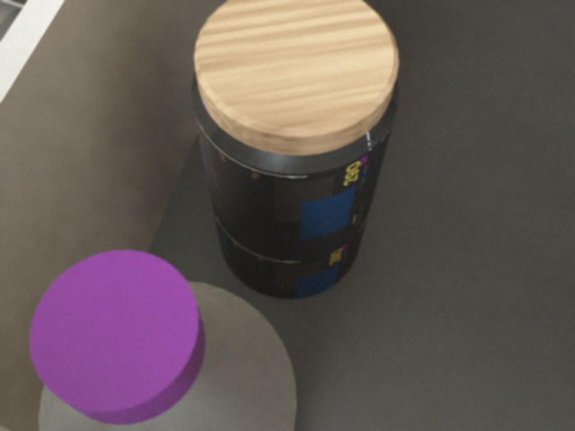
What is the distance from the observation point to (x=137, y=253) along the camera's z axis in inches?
4.68

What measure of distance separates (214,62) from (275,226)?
7.3cm

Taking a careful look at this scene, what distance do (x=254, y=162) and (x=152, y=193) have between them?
0.127 metres

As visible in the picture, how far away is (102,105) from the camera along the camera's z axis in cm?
24.9

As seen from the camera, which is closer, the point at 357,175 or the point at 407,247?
the point at 357,175

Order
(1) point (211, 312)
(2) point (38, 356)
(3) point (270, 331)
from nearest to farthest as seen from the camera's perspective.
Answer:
(2) point (38, 356) → (1) point (211, 312) → (3) point (270, 331)

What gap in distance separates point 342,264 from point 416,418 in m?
0.084

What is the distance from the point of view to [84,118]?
9.28 inches

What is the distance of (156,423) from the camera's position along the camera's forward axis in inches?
4.98

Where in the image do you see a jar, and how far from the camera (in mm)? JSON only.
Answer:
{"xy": [293, 135], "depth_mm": 204}

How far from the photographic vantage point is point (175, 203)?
1.187 feet

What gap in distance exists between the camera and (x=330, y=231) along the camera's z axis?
0.265m

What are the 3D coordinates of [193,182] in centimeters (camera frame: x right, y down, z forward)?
(-5.6, -1.9, 36.9)

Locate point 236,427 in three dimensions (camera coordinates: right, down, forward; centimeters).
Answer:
(-1.2, 4.9, 14.3)

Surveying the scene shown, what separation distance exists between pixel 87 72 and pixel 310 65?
83 millimetres

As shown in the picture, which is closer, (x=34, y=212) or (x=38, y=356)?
(x=38, y=356)

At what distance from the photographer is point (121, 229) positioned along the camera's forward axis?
301 mm

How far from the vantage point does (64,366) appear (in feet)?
0.356
